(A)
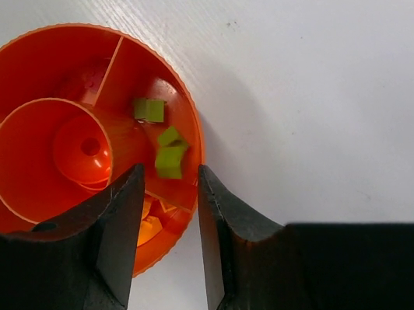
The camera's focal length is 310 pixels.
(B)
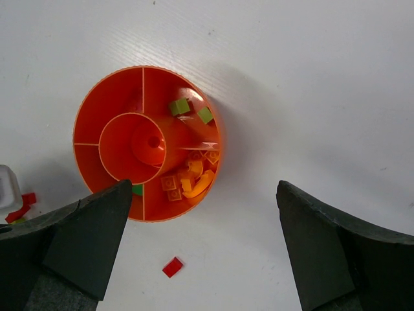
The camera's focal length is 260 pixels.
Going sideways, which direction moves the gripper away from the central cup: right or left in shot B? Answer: Right
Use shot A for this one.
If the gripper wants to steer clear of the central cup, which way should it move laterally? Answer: Right
